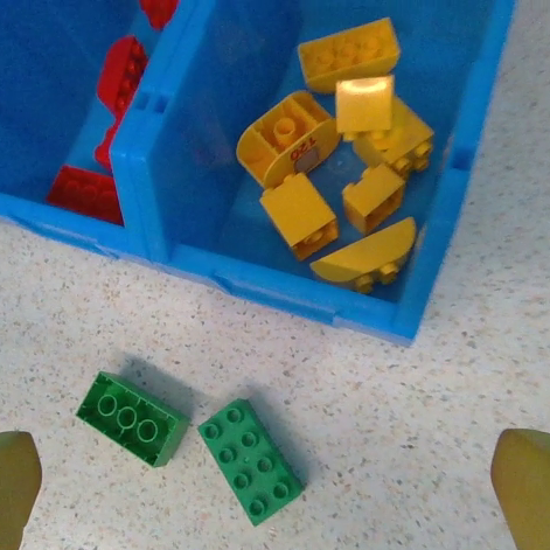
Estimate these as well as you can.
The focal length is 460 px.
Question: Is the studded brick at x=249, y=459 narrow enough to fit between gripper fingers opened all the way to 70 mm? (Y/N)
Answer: Y

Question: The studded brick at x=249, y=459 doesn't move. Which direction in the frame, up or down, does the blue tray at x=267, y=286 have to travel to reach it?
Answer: down

